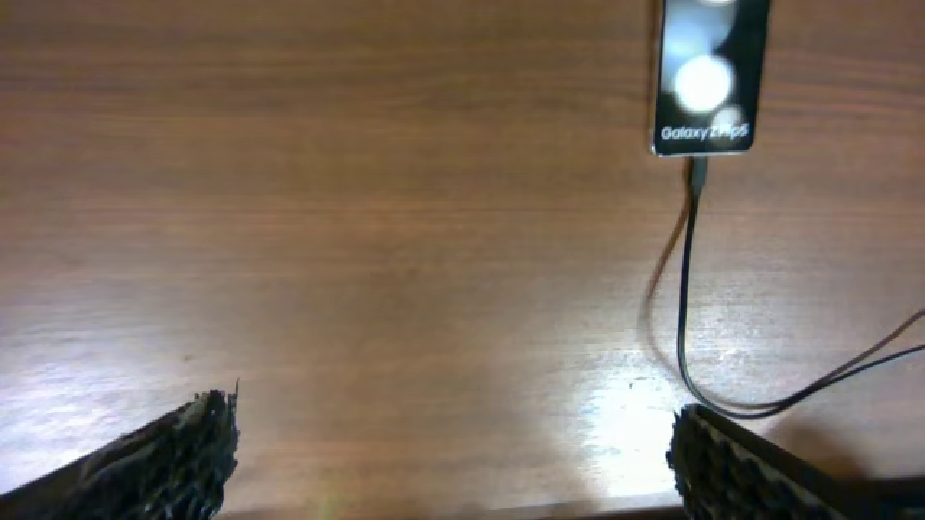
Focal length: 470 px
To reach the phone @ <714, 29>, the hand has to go right.
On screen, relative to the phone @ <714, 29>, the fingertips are lower.
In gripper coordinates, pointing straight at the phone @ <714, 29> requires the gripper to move up.
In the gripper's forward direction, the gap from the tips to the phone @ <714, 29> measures 251 millimetres.
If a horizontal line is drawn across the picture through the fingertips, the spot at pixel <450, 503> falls below it.
